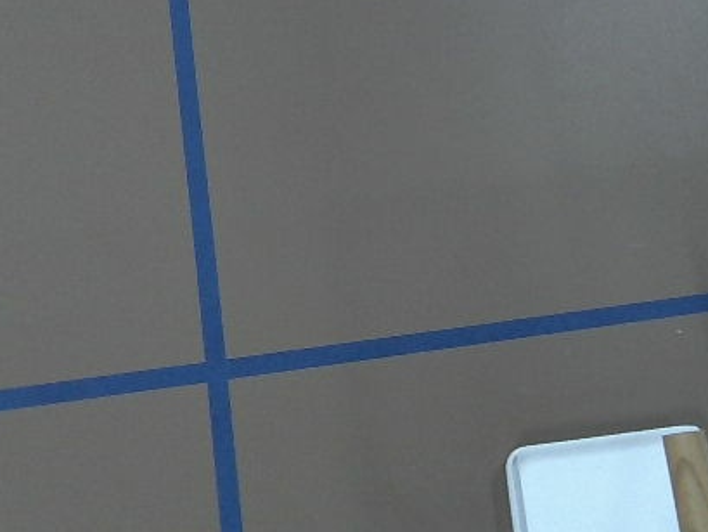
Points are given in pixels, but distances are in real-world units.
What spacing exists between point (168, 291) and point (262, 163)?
0.082 meters

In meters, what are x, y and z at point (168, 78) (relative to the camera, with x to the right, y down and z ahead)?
(-0.097, -0.099, 0.436)

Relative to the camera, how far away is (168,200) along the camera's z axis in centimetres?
42.1

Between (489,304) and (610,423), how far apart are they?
88 millimetres

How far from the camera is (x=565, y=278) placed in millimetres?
426

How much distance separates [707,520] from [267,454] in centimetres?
20.7

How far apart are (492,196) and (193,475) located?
8.25 inches

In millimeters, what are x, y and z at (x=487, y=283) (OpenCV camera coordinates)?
(71, 9, 422)

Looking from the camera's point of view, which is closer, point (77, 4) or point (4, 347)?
point (4, 347)

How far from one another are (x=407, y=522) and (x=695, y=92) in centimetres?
29.2

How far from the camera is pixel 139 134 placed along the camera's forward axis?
1.402ft

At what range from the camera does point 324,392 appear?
1.323 feet

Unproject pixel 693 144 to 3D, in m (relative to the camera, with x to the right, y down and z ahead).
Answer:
(0.194, -0.070, 0.450)

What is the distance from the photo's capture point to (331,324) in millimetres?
411

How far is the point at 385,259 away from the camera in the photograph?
42.1 centimetres

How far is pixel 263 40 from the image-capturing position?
0.445 m

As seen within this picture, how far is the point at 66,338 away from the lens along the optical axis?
0.401 metres

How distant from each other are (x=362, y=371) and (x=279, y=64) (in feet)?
0.563

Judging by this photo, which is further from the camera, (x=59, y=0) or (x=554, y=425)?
(x=59, y=0)

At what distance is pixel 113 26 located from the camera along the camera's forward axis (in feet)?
1.444

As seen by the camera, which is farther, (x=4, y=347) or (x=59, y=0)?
(x=59, y=0)
